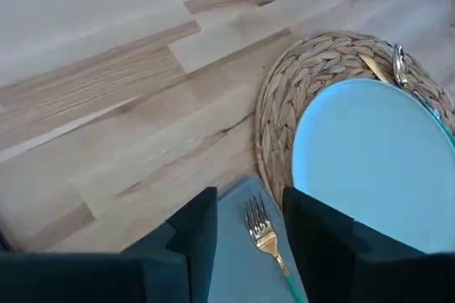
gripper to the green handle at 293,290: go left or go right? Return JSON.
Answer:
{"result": "right"}
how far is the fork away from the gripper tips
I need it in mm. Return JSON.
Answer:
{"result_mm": 194}
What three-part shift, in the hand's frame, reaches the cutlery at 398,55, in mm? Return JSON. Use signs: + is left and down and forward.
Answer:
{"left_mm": -238, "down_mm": -56, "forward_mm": 328}
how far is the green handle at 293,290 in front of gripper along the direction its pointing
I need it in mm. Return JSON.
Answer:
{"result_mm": 125}
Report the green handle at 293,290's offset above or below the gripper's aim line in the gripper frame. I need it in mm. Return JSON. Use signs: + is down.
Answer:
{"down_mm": 179}
